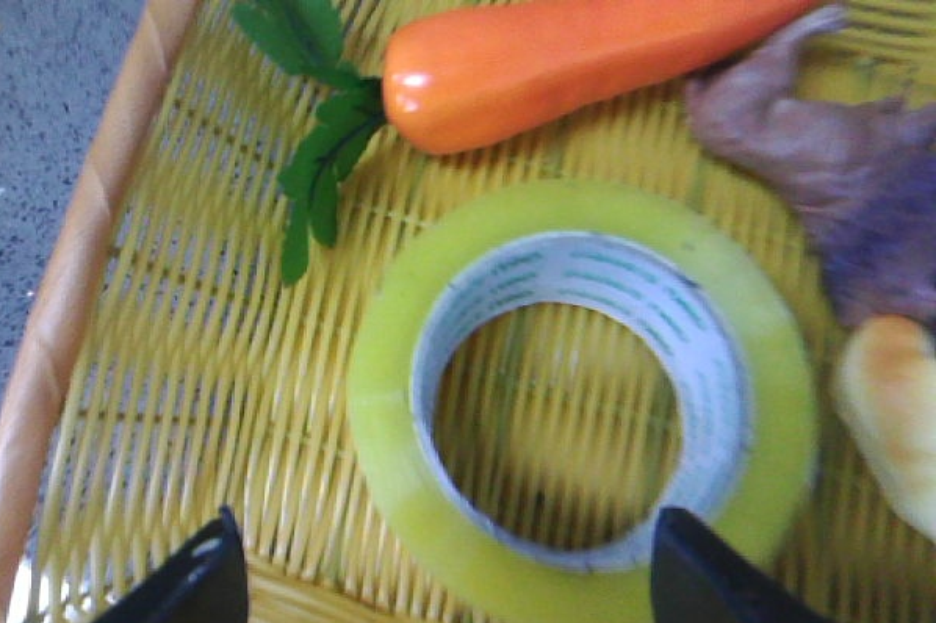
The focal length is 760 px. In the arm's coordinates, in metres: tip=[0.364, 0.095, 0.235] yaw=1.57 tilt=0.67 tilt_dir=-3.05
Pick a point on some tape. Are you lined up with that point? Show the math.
Tape: pixel (620, 251)
Spot straight below the gripper: (463, 579)
Gap right in the image ≈ 0.042 m
Gap up in the image ≈ 0.078 m
Image right, in the arm's axes = (cos(yaw), sin(yaw)) = (cos(1.57), sin(1.57)) = (0.001, 1.000)
Image up, in the arm's axes = (-sin(yaw), cos(yaw)) = (-1.000, 0.001)
Move = gap right × image right + gap up × image up = 0.042 × (0.001, 1.000) + 0.078 × (-1.000, 0.001) = (-0.078, 0.042) m
Goal = tip + move = (0.364, 0.095) + (-0.078, 0.042) = (0.286, 0.137) m
Length of the move = √((-0.078)² + 0.042²) = 0.089 m
Lined up (within 0.02 m)? 0.089 ≥ 0.02, so no
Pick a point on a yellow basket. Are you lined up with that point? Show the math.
Yellow basket: pixel (176, 390)
Spot straight below the gripper: (463, 579)
Gap right in the image ≈ -0.082 m
Gap up in the image ≈ 0.056 m
Image right, in the arm's axes = (cos(yaw), sin(yaw)) = (cos(1.57), sin(1.57)) = (0.001, 1.000)
Image up, in the arm's axes = (-sin(yaw), cos(yaw)) = (-1.000, 0.001)
Move = gap right × image right + gap up × image up = -0.082 × (0.001, 1.000) + 0.056 × (-1.000, 0.001) = (-0.056, -0.082) m
Goal = tip + move = (0.364, 0.095) + (-0.056, -0.082) = (0.308, 0.013) m
Length of the move = √((-0.056)² + (-0.082)²) = 0.099 m
Lined up (within 0.02 m)? 0.099 ≥ 0.02, so no
